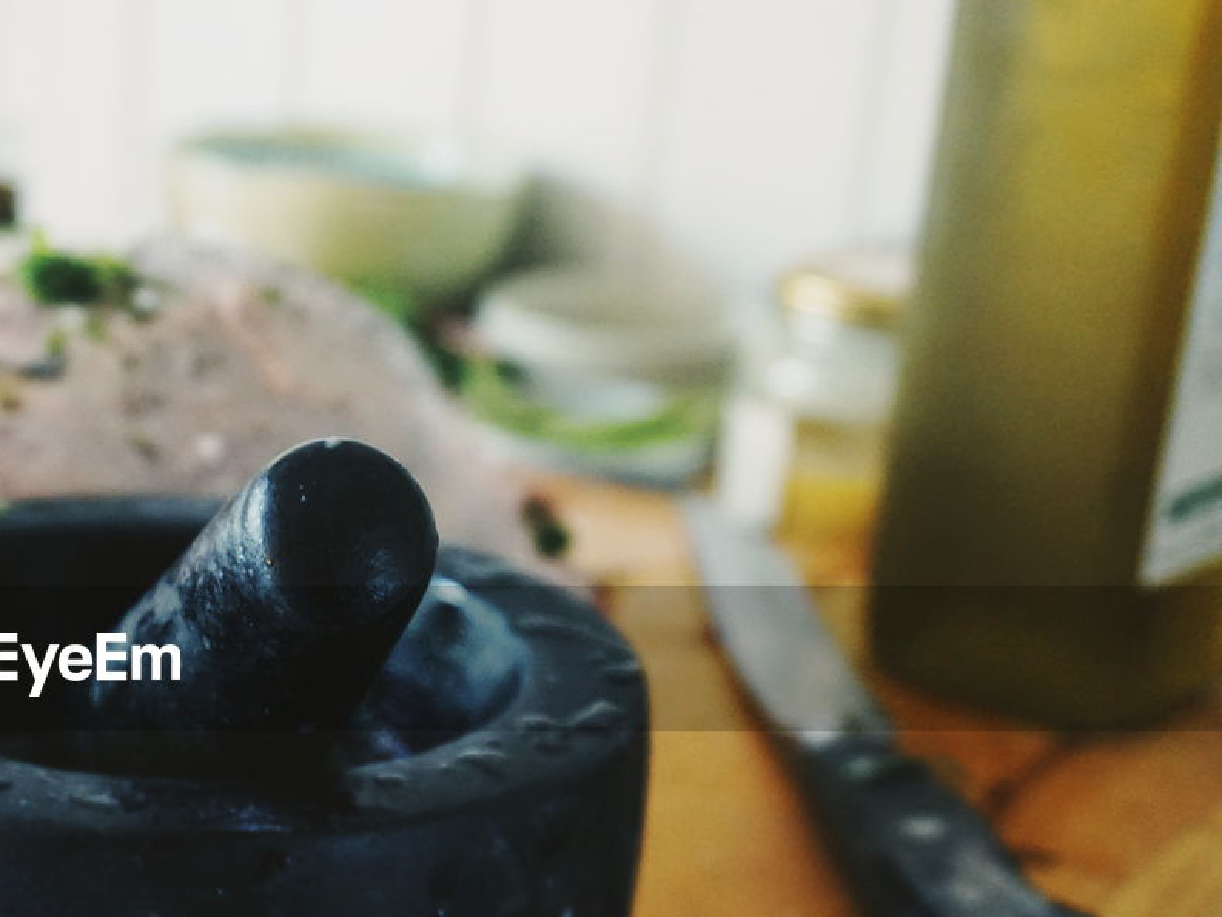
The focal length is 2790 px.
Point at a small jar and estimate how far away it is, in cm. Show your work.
Location: (815, 399)
Endpoints: (780, 534), (856, 253)
Span in the image = sqrt((856 - 780)^2 + (534 - 253)^2) = 291 px
Physical span: about 7.2 cm
Distance from the camera = focal length * physical span / span in the image = 2790 * 7.2 / 291 = 69.0 cm
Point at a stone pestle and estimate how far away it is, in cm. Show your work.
Location: (278, 612)
Endpoints: (144, 759), (404, 470)
Span in the image = sqrt((404 - 144)^2 + (759 - 470)^2) = 389 px
Physical span: about 5.5 cm
Distance from the camera = focal length * physical span / span in the image = 2790 * 5.5 / 389 = 39.4 cm
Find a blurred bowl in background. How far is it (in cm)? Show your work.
Location: (353, 204)
Endpoints: (171, 176), (510, 231)
Span in the image = sqrt((510 - 171)^2 + (231 - 176)^2) = 343 px
Physical span: about 9.8 cm
Distance from the camera = focal length * physical span / span in the image = 2790 * 9.8 / 343 = 79.7 cm
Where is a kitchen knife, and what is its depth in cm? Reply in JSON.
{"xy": [899, 823], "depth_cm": 50.8}
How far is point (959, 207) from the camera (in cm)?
58.9
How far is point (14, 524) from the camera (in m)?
0.47
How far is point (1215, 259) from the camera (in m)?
0.56
